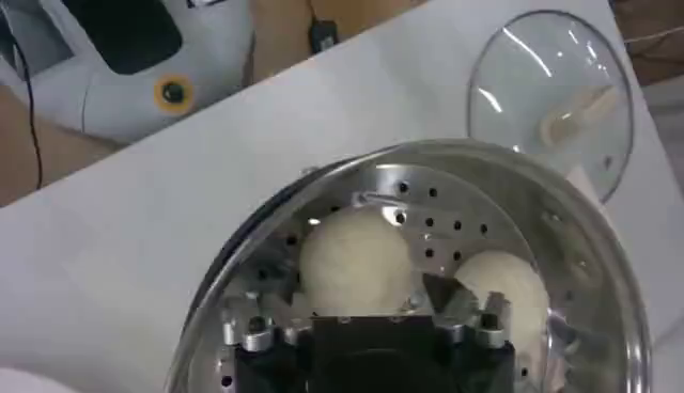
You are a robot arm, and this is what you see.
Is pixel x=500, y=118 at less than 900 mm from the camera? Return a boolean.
True

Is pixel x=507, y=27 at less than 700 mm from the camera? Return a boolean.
True

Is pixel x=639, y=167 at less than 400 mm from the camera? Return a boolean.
False

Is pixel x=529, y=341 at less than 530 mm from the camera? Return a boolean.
True

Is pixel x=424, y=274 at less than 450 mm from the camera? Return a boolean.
True

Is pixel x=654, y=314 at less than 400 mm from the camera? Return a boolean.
False

